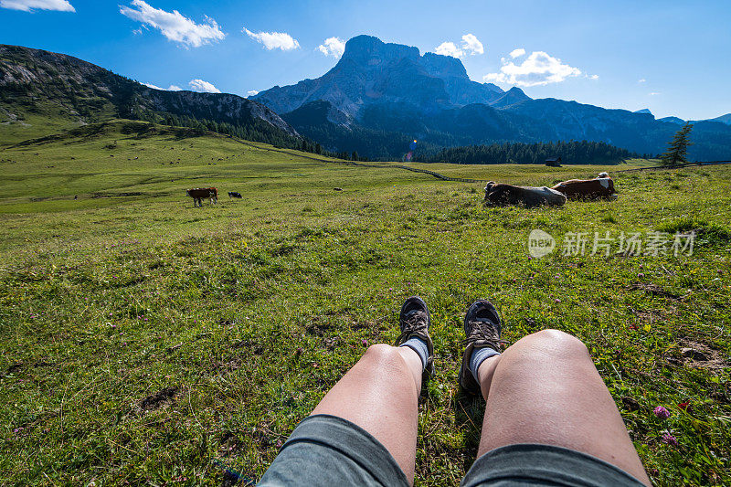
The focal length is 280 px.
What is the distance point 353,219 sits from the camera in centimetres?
1471

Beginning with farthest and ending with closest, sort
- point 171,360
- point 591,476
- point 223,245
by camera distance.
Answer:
1. point 223,245
2. point 171,360
3. point 591,476

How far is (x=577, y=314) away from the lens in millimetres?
5055

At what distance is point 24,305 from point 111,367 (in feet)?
14.5

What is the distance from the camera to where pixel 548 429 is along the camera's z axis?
2143mm

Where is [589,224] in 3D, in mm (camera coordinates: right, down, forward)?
(7852, -672, 9719)

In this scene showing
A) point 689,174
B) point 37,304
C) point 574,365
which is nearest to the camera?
point 574,365

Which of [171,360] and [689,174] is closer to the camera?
[171,360]

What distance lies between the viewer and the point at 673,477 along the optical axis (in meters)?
2.49

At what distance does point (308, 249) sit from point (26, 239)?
2329 cm

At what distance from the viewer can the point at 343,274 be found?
27.3 ft

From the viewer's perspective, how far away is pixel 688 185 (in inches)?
563

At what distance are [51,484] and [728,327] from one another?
8884 millimetres

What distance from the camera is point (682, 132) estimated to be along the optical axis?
217 feet

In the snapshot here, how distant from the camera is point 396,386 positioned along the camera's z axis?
302cm

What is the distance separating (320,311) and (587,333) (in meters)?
4.92

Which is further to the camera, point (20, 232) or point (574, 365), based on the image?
point (20, 232)

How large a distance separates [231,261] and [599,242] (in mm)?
11009

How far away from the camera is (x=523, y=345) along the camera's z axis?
3092 millimetres

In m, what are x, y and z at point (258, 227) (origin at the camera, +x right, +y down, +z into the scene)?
(-5.34, -0.77, 13.81)

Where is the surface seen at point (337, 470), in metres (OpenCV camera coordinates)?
(-0.20, 1.65, 2.03)

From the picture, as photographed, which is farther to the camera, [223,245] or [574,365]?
[223,245]

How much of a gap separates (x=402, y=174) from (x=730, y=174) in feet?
140
